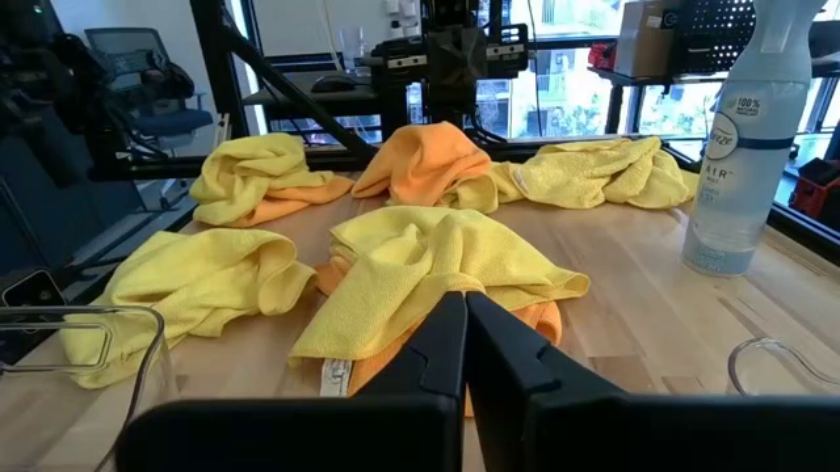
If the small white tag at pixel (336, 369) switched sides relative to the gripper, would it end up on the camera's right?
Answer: yes
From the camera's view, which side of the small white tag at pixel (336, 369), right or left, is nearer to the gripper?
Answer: right
